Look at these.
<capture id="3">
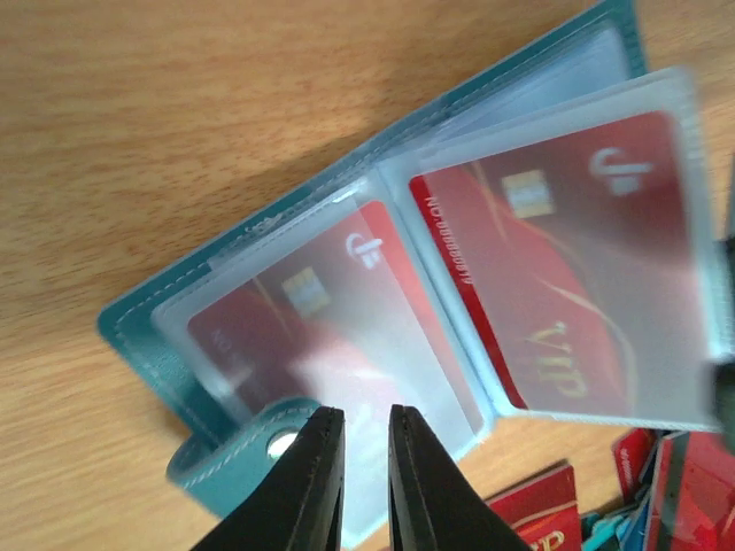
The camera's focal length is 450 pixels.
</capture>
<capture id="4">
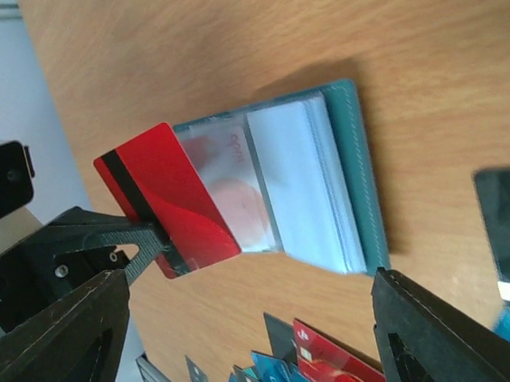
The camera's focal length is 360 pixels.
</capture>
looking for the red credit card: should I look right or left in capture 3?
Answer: right
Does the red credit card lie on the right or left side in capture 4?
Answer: left
